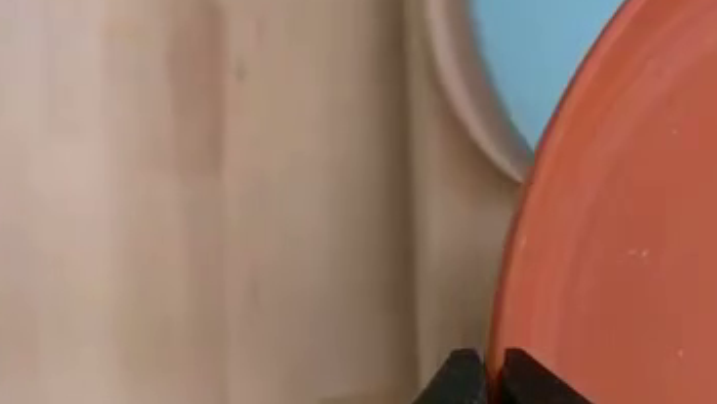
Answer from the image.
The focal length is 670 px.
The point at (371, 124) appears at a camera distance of 33.3 cm.
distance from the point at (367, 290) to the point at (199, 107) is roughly 11.4 cm
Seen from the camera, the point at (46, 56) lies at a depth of 26.3 cm.
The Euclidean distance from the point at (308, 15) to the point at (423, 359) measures 16.7 cm.
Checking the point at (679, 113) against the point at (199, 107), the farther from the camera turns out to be the point at (199, 107).
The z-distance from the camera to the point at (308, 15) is 31.9 cm.
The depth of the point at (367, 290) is 32.7 cm.
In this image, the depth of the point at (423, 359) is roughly 29.5 cm.
